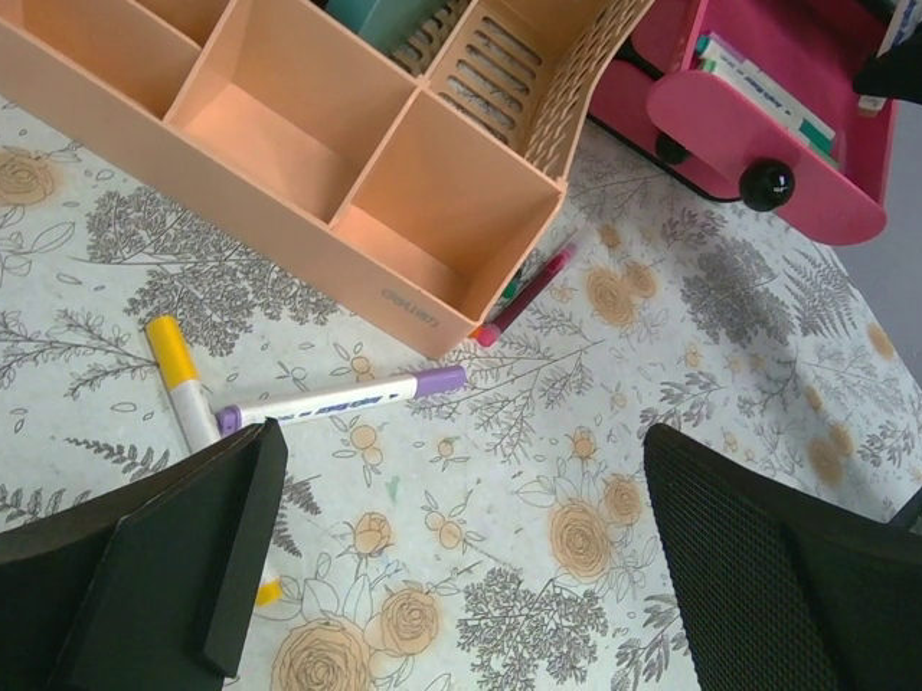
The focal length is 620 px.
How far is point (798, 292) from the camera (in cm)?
56.6
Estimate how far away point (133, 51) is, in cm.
26.5
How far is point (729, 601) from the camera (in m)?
0.10
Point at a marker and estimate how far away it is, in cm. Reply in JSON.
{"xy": [303, 406], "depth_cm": 26.7}
